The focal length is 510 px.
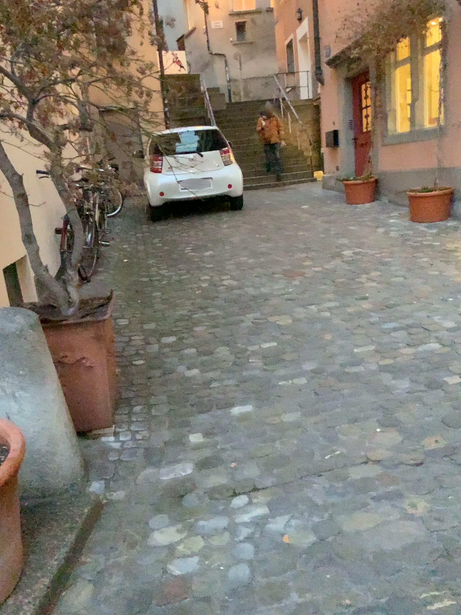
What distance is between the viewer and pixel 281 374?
2848mm

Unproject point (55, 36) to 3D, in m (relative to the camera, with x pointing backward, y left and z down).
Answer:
(-1.59, 0.54, -0.83)

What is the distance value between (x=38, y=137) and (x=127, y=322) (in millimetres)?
2481

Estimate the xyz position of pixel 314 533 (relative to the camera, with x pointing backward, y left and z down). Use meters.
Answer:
(-1.67, -0.28, 0.77)

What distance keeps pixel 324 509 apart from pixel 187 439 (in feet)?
2.55

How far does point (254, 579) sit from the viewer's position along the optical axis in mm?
1534

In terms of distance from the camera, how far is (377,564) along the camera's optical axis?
1528 millimetres

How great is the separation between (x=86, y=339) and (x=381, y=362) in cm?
159

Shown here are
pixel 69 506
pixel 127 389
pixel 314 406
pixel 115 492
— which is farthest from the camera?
pixel 127 389

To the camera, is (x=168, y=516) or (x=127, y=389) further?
(x=127, y=389)

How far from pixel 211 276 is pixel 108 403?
259cm

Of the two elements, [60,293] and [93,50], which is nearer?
[93,50]

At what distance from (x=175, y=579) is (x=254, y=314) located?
2.37 metres

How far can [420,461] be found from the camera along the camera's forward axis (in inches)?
77.4

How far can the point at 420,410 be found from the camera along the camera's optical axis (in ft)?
7.58

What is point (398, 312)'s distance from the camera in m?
3.48

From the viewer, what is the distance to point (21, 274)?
381 cm

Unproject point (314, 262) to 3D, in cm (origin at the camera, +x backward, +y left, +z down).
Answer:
(-498, -83, -38)

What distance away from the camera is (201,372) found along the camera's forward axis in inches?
118

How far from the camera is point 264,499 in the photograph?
6.12 ft

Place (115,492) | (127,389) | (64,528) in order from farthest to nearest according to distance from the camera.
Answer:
(127,389) > (115,492) > (64,528)

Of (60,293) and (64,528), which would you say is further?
(60,293)

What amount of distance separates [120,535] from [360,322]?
217 cm
